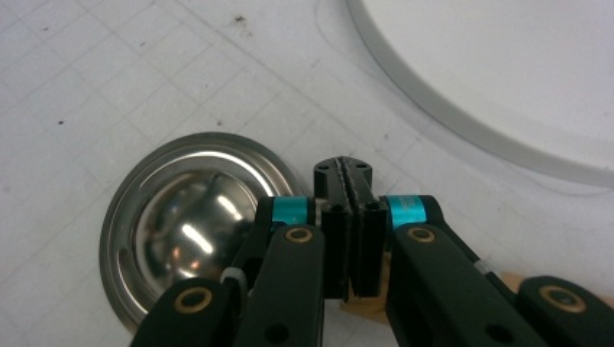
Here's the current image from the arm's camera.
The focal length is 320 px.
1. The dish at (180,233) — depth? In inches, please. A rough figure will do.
Roughly 4 inches from the viewpoint.
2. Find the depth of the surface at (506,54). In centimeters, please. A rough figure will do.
About 12 centimeters from the camera.
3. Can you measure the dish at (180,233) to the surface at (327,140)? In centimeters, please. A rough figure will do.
It's about 6 centimeters.
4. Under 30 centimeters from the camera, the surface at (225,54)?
yes
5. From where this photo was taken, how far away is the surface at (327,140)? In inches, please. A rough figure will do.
Close to 5 inches.
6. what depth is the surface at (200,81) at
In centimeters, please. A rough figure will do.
Maybe 13 centimeters.
